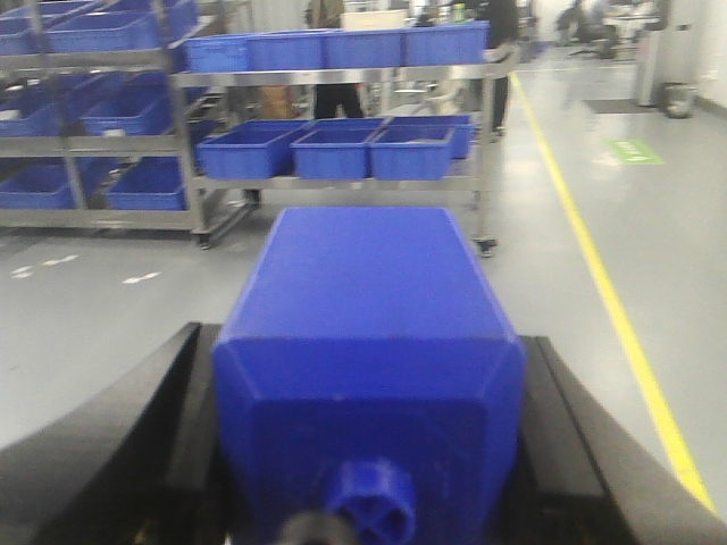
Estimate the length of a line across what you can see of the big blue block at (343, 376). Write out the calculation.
Physical span ≈ 4.3 cm
Edge pixels: (216, 376), (523, 376)
Span in the image = 523 - 216 = 307 px
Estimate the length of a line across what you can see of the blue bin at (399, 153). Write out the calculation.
Physical span ≈ 32.7 cm
Edge pixels: (372, 153), (451, 153)
Span in the image = 451 - 372 = 79 px
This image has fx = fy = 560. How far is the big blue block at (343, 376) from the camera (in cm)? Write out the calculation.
Distance from the camera = focal length · physical span / span in the image = 560 · 4.3 / 307 = 7.8 cm
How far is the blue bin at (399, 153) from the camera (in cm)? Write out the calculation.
Distance from the camera = focal length · physical span / span in the image = 560 · 32.7 / 79 = 231.8 cm
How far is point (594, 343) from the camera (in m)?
1.859
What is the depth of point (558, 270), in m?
2.336
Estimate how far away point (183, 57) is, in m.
2.512
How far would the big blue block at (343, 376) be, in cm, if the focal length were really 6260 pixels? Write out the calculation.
Distance from the camera = focal length · physical span / span in the image = 6260 · 4.3 / 307 = 87.7 cm
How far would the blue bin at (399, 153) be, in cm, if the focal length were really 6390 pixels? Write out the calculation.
Distance from the camera = focal length · physical span / span in the image = 6390 · 32.7 / 79 = 2645.0 cm
